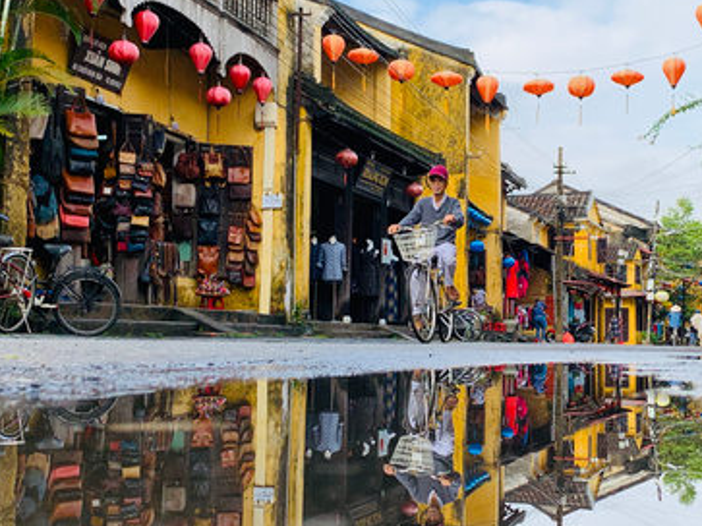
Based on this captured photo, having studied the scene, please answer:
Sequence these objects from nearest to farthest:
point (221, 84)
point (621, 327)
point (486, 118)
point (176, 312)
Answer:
1. point (176, 312)
2. point (221, 84)
3. point (486, 118)
4. point (621, 327)

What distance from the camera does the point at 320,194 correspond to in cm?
1876

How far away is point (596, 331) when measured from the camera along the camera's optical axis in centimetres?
4255

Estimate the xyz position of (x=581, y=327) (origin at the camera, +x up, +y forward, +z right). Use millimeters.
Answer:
(-2430, 38528, 8548)

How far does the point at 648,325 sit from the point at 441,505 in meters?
53.6

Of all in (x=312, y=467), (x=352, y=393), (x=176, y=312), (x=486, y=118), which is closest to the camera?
(x=312, y=467)

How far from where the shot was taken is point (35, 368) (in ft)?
12.8

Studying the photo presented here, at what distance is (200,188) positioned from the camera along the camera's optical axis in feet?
45.0

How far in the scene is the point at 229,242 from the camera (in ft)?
46.4

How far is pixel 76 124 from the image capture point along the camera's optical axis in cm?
1079

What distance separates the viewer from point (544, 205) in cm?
3775

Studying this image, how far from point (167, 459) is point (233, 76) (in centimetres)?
1262

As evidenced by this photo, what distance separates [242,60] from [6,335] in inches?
296

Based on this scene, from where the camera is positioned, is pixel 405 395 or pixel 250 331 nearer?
pixel 405 395

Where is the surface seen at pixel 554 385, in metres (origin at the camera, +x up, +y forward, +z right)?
(-0.53, 4.49, 0.87)

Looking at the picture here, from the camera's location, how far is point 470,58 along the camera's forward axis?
2368 cm

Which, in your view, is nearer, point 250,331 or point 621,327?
point 250,331

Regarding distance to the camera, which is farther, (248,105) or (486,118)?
(486,118)

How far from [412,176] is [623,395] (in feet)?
58.7

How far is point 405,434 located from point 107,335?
7.45 metres

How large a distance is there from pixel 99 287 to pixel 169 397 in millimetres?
7069

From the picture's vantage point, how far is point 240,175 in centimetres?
1408

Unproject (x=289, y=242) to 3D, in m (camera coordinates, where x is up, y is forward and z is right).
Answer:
(0.30, 15.26, -0.86)
